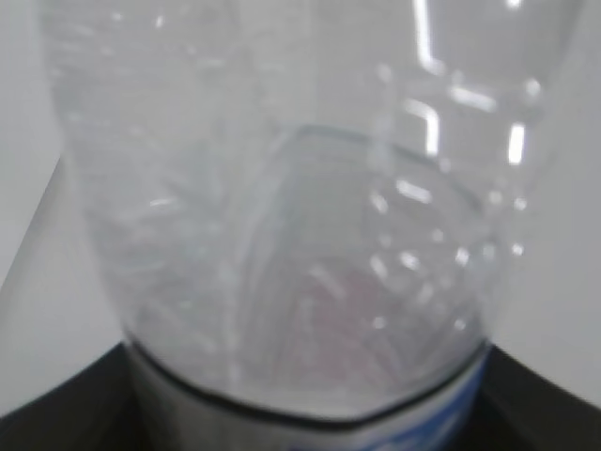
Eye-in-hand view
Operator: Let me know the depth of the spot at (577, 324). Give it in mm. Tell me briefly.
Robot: 180 millimeters, roughly.
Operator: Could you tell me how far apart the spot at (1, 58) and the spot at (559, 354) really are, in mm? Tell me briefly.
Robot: About 274 millimeters apart.
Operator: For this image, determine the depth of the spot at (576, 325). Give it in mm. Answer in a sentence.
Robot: That's 180 millimeters.
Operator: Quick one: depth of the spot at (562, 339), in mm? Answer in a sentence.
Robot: I'd estimate 180 millimeters.
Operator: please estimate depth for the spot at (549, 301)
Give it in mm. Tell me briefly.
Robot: Maybe 189 millimeters.
